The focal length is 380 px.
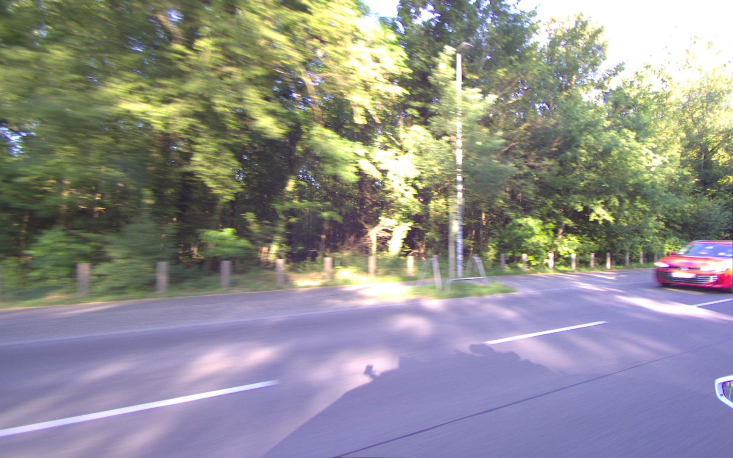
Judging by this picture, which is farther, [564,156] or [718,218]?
[718,218]

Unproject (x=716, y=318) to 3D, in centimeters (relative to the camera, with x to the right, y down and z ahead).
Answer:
(633, 153, 686)

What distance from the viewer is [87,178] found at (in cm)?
1119

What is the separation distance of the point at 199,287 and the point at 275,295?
3.05 metres

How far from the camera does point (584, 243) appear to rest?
2066cm

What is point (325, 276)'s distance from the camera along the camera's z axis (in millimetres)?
12207

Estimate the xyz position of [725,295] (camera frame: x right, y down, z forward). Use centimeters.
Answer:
(916, 157, 966)

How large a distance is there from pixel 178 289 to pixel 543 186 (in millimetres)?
17515

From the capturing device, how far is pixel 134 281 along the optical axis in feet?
32.4

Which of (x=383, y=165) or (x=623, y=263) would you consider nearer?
(x=383, y=165)

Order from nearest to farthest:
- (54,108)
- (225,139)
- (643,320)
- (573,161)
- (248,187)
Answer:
(643,320), (54,108), (225,139), (573,161), (248,187)

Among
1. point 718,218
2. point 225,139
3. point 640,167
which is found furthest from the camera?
point 718,218

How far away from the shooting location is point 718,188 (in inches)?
1112

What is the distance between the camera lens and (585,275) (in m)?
14.2

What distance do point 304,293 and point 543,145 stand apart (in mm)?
12868

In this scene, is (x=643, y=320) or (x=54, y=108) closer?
(x=643, y=320)

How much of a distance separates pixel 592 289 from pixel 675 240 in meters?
19.1

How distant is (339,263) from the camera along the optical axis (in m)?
15.8

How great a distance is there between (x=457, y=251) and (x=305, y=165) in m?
11.6

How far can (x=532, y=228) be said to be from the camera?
1655 cm

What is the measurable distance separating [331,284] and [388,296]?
3516 millimetres

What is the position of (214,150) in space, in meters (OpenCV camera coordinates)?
(-4.41, -2.23, 10.70)

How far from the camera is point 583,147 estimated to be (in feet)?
59.5
